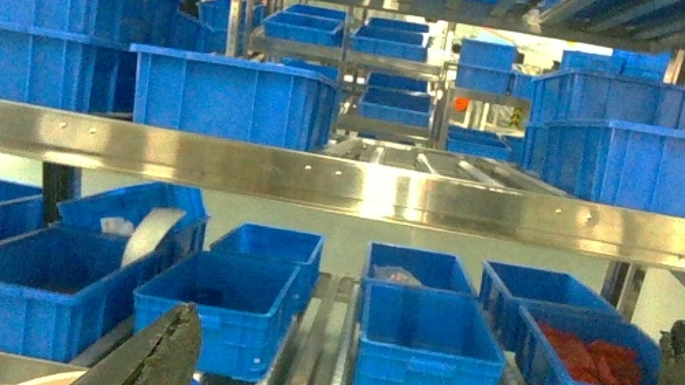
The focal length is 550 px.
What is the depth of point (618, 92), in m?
1.544
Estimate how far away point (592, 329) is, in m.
1.678
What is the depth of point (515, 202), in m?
0.938
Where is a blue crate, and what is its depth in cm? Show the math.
Pixel: (432, 362)
Endpoints: (359, 345), (502, 367)
Size in pixels = sqrt((502 - 359)^2 + (367 - 345)^2) = 145 px
Real size: about 32.5 cm
Distance from the camera = focal length * real size / size in pixels = 550 * 32.5 / 145 = 123.3 cm
